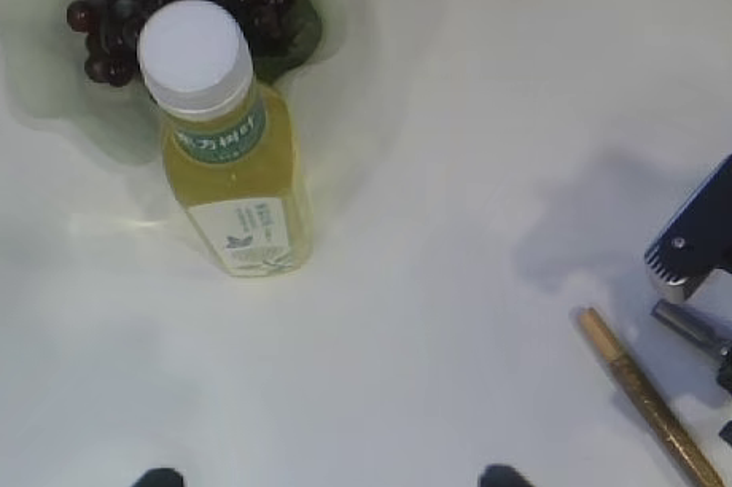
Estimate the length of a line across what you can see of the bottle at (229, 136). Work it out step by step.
Real size: about 5.8 cm
Endpoints: (162, 152), (289, 123)
Size in pixels = sqrt((289 - 162)^2 + (152 - 123)^2) = 130 px
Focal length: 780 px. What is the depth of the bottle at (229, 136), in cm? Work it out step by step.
Distance = focal length * real size / size in pixels = 780 * 5.8 / 130 = 34.8 cm
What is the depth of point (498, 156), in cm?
48.5
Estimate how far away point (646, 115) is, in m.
0.484
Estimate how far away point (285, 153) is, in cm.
35.1
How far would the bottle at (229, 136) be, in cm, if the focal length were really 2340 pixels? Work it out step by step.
Distance = focal length * real size / size in pixels = 2340 * 5.8 / 130 = 104.4 cm
